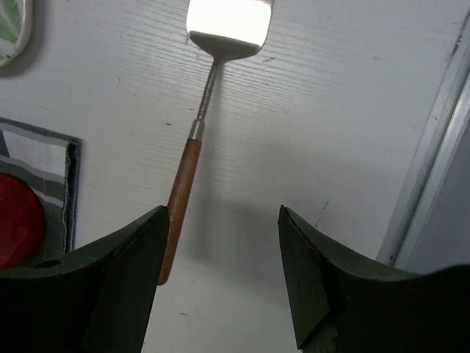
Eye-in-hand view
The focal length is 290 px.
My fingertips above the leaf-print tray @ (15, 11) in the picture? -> No
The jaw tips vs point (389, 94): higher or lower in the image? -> Lower
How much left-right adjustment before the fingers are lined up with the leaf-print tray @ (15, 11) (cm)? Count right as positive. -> -16.3
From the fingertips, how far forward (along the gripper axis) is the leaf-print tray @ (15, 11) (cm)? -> 15.6
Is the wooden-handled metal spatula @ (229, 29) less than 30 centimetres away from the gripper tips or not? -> Yes
